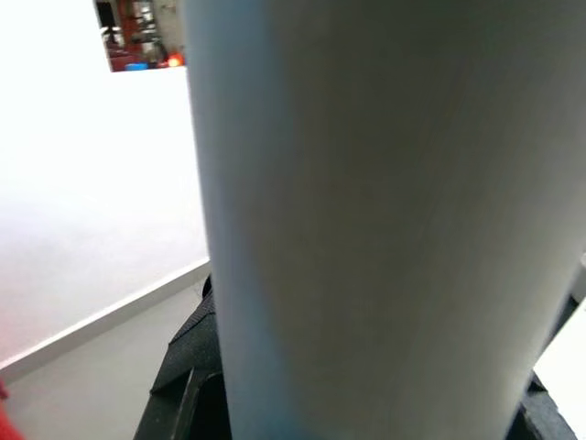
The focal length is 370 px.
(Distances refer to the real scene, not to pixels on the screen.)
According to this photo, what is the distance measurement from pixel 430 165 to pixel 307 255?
0.059 ft

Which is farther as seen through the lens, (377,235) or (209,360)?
(209,360)

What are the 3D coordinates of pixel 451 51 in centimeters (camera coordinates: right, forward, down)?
(1.6, 3.7, -1.6)

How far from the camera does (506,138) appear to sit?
0.039 metres

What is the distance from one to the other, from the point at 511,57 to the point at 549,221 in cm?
2.0

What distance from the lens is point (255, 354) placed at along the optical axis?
58 mm

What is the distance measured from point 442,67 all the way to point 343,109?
0.035ft

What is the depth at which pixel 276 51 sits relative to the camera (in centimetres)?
4.0

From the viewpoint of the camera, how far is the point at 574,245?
47 millimetres

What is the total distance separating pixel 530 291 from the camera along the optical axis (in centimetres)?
4.9

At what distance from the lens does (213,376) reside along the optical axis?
0.218ft

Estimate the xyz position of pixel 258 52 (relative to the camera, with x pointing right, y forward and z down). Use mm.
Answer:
(-4, 41, -18)

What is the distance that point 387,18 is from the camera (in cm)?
3.6

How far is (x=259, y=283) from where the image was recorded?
0.170 feet

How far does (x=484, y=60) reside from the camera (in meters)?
0.037

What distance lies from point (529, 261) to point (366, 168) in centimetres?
2.5

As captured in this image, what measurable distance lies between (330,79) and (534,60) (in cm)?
2.1

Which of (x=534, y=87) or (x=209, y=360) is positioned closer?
(x=534, y=87)

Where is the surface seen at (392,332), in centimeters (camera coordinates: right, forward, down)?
(1.3, 4.9, 1.5)

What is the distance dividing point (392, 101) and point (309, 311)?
1.13 inches

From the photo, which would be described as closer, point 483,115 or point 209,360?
point 483,115
